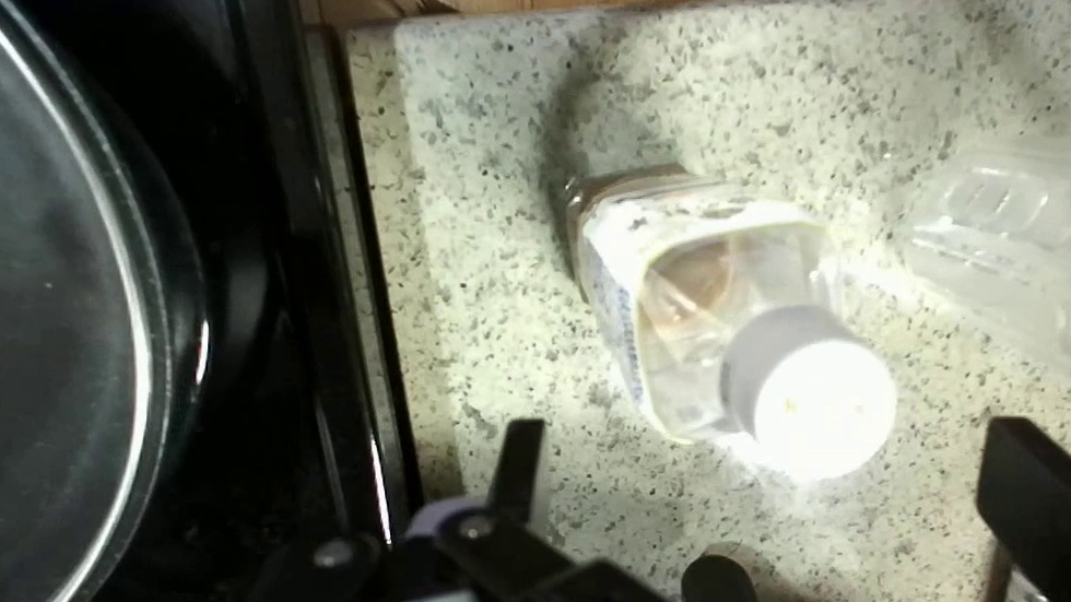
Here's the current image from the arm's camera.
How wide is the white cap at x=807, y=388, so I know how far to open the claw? ~3.6 cm.
